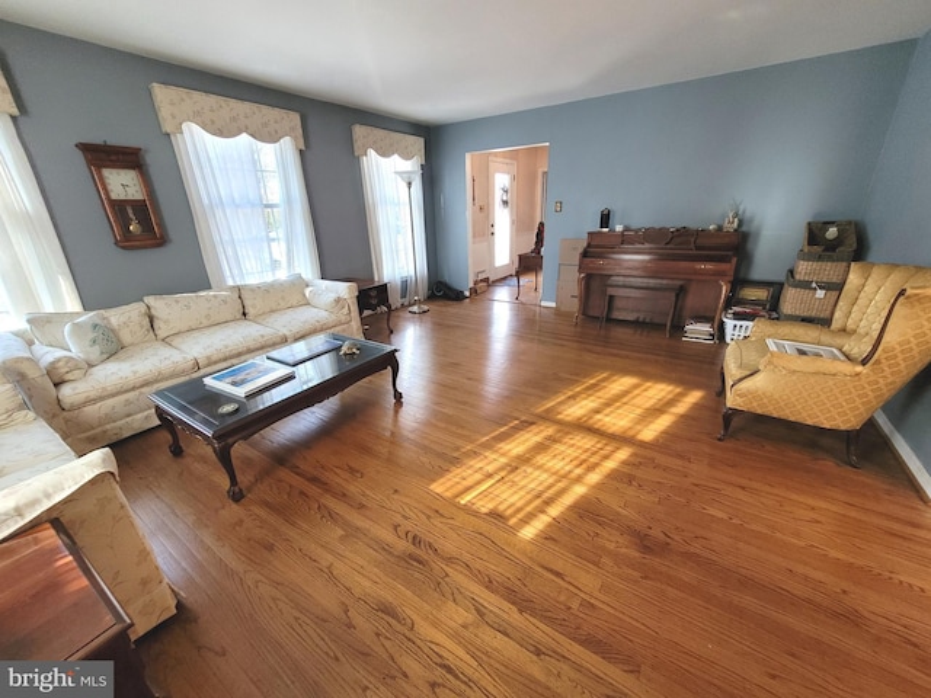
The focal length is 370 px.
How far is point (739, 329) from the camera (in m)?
3.596
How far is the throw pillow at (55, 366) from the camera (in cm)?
221.3
